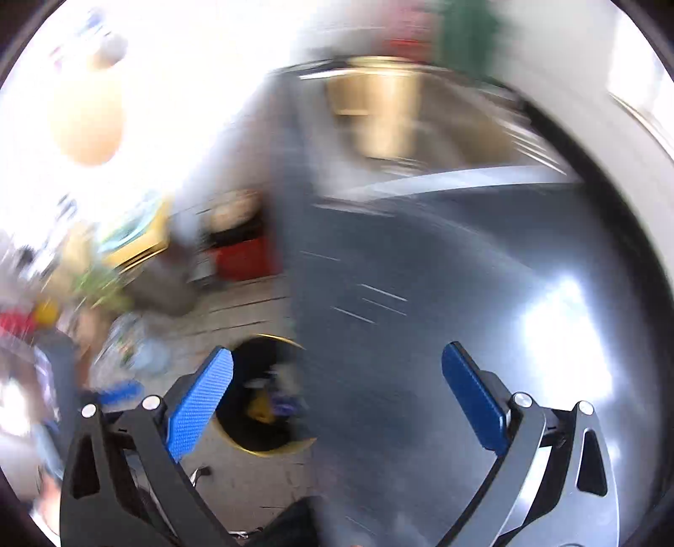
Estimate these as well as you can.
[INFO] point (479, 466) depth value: 13.9 cm
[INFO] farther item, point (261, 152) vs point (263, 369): Point (261, 152)
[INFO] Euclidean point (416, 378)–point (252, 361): 50.2 cm
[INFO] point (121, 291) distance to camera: 79.4 cm
